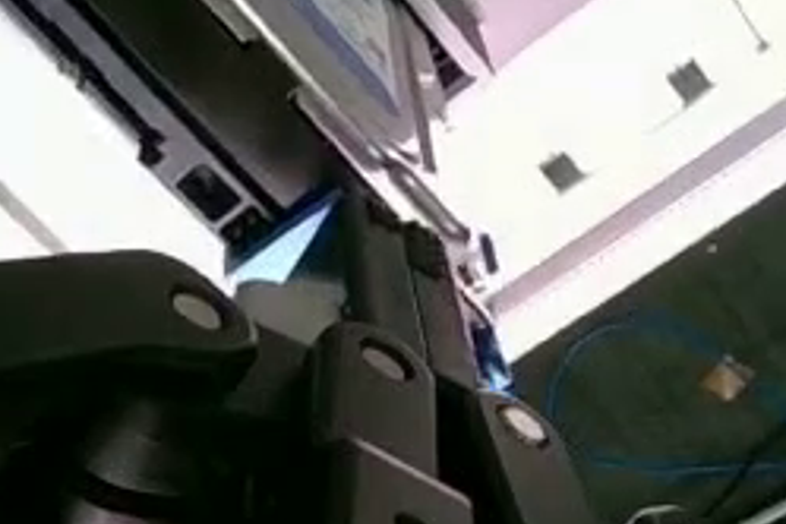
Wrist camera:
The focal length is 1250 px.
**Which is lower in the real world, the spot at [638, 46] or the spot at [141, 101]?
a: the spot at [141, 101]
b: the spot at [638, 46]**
b: the spot at [638, 46]

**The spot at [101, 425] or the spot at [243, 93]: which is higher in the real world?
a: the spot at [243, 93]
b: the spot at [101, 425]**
b: the spot at [101, 425]

